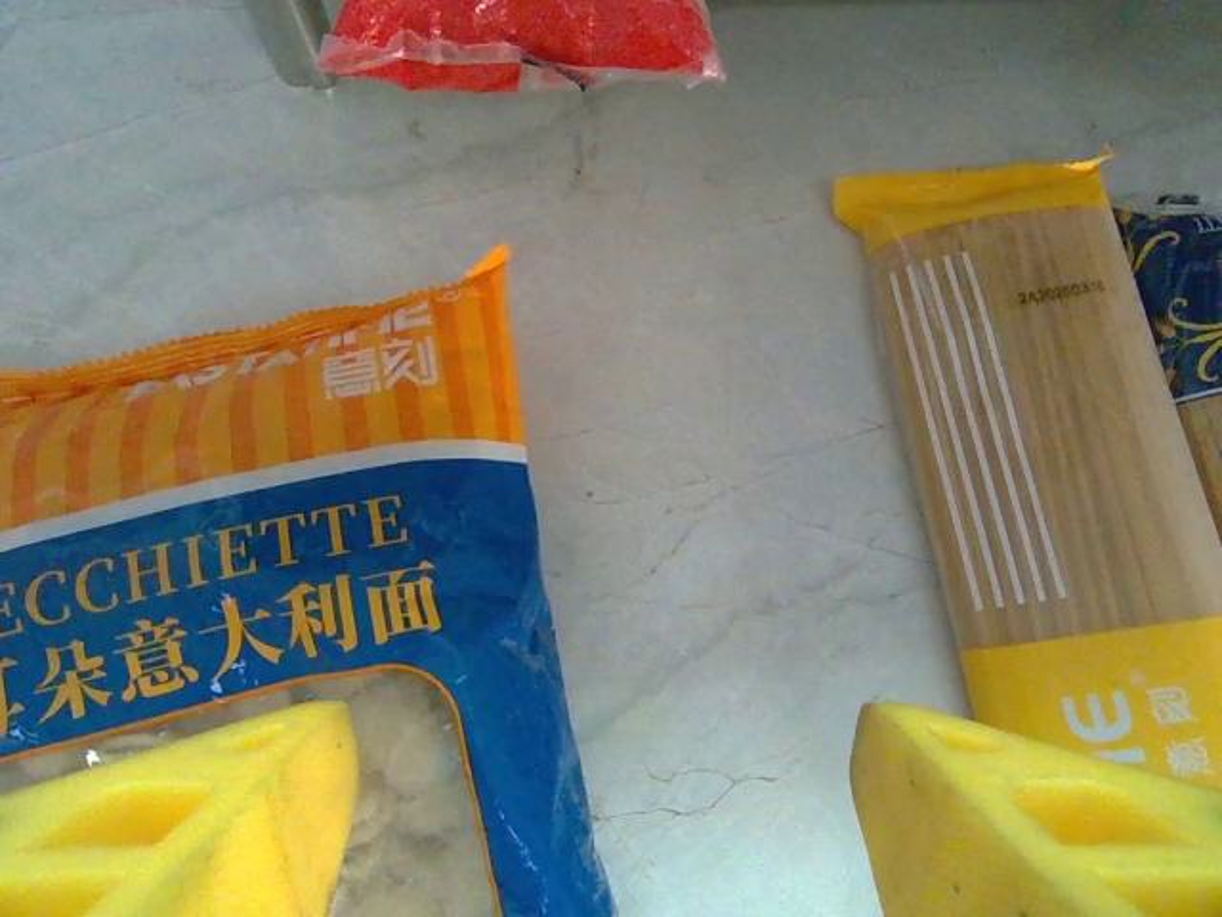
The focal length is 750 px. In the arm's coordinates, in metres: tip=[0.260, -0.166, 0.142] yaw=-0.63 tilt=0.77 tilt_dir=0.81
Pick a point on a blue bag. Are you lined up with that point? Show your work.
Blue bag: at (287, 574)
Going straight down, the gripper lands at: (558, 724)
Offset right in the picture ≈ -0.060 m
Offset up in the picture ≈ 0.032 m
Picture right, in the arm's axes = (cos(yaw), sin(yaw)) = (cos(-0.63), sin(-0.63)) = (0.808, -0.589)
Picture up, in the arm's axes = (-sin(yaw), cos(yaw)) = (0.589, 0.808)
Move = offset right × picture right + offset up × picture up = -0.060 × (0.808, -0.589) + 0.032 × (0.589, 0.808) = (-0.030, 0.061) m
Target = tip + move = (0.260, -0.166) + (-0.030, 0.061) = (0.230, -0.105) m
Distance to move = √((-0.030)² + 0.061²) = 0.068 m
Lined up (within 0.02 m)? 0.068 ≥ 0.02, so no
